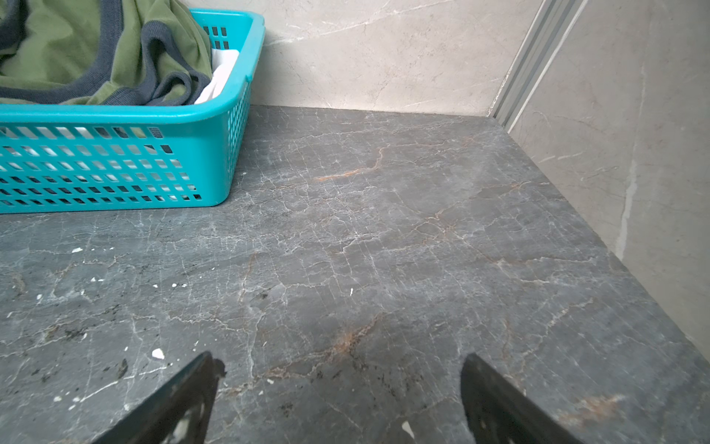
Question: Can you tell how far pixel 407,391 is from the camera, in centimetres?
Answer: around 15.6 centimetres

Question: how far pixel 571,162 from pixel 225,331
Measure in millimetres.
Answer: around 454 millimetres

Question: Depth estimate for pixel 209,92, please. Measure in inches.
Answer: around 9.9 inches

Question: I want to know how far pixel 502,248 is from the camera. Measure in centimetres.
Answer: around 23.7 centimetres

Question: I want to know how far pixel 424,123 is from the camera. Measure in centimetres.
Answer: around 38.5 centimetres

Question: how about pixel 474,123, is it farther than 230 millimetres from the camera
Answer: yes

